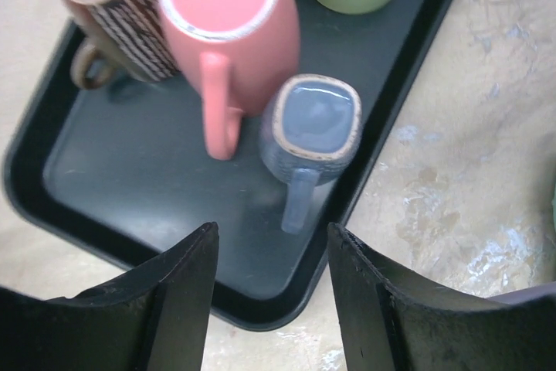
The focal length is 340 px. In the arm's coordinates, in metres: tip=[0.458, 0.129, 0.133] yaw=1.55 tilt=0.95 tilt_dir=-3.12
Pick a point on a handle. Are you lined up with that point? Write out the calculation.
Handle: at (222, 116)
Where the gripper would land if lowered straight down: (280, 243)
Error right in the image ≈ -0.029 m
Error up in the image ≈ 0.072 m
Image right, in the arm's axes = (cos(yaw), sin(yaw)) = (cos(1.55), sin(1.55)) = (0.021, 1.000)
Image up, in the arm's axes = (-sin(yaw), cos(yaw)) = (-1.000, 0.021)
Move = error right * image right + error up * image up = -0.029 * (0.021, 1.000) + 0.072 * (-1.000, 0.021) = (-0.073, -0.027) m
Target = tip + move = (0.458, 0.129) + (-0.073, -0.027) = (0.385, 0.102) m
Length of the move = sqrt((-0.073)^2 + (-0.027)^2) = 0.078 m
Lined up (within 0.02 m)? 0.078 >= 0.02, so no
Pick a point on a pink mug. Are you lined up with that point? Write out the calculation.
Pink mug: at (233, 38)
Where the gripper would land if lowered straight down: (280, 243)
Error right in the image ≈ -0.017 m
Error up in the image ≈ 0.099 m
Image right, in the arm's axes = (cos(yaw), sin(yaw)) = (cos(1.55), sin(1.55)) = (0.021, 1.000)
Image up, in the arm's axes = (-sin(yaw), cos(yaw)) = (-1.000, 0.021)
Move = error right * image right + error up * image up = -0.017 * (0.021, 1.000) + 0.099 * (-1.000, 0.021) = (-0.099, -0.015) m
Target = tip + move = (0.458, 0.129) + (-0.099, -0.015) = (0.359, 0.114) m
Length of the move = sqrt((-0.099)^2 + (-0.015)^2) = 0.100 m
Lined up (within 0.02 m)? 0.100 >= 0.02, so no
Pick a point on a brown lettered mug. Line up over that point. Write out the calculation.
Brown lettered mug: at (124, 42)
Where the gripper would land if lowered straight down: (280, 243)
Error right in the image ≈ -0.091 m
Error up in the image ≈ 0.122 m
Image right, in the arm's axes = (cos(yaw), sin(yaw)) = (cos(1.55), sin(1.55)) = (0.021, 1.000)
Image up, in the arm's axes = (-sin(yaw), cos(yaw)) = (-1.000, 0.021)
Move = error right * image right + error up * image up = -0.091 * (0.021, 1.000) + 0.122 * (-1.000, 0.021) = (-0.124, -0.088) m
Target = tip + move = (0.458, 0.129) + (-0.124, -0.088) = (0.334, 0.041) m
Length of the move = sqrt((-0.124)^2 + (-0.088)^2) = 0.152 m
Lined up before the move (within 0.02 m)? 0.152 >= 0.02, so no
